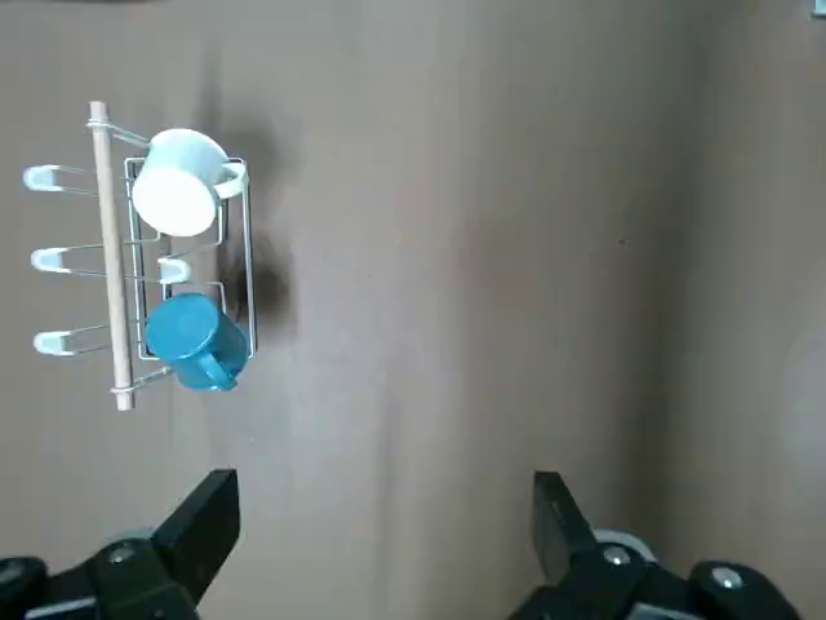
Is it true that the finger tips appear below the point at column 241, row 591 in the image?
No.

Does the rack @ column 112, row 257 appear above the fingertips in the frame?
Yes.

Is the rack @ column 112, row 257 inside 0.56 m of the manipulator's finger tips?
Yes.

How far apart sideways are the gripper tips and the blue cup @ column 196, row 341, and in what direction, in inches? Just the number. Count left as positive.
+7.2

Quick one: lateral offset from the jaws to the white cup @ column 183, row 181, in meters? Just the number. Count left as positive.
+0.184

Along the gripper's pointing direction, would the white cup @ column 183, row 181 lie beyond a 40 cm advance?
No.

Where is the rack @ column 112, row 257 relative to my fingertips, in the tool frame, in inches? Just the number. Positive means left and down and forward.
[+9.5, -2.6, +10.0]

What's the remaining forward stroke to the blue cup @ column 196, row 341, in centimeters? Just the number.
26.7

